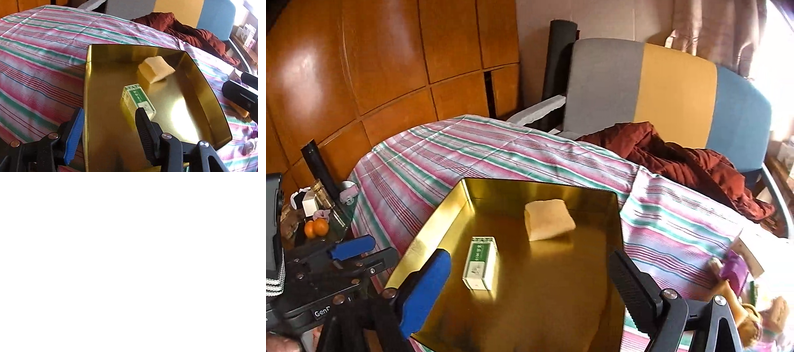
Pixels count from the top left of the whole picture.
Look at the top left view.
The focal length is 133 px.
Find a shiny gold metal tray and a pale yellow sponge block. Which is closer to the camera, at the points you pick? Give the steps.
Shiny gold metal tray: pixel (205, 97), depth ≈ 25.6 cm
Pale yellow sponge block: pixel (156, 69), depth ≈ 29.1 cm
Comparison: 25.6 < 29.1
Answer: shiny gold metal tray
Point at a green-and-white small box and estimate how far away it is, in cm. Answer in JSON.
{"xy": [133, 97], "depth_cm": 23.0}
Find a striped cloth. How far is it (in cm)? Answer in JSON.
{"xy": [26, 58], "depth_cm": 32.1}
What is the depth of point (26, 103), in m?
0.23
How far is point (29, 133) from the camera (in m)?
0.19
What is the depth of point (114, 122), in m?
0.23
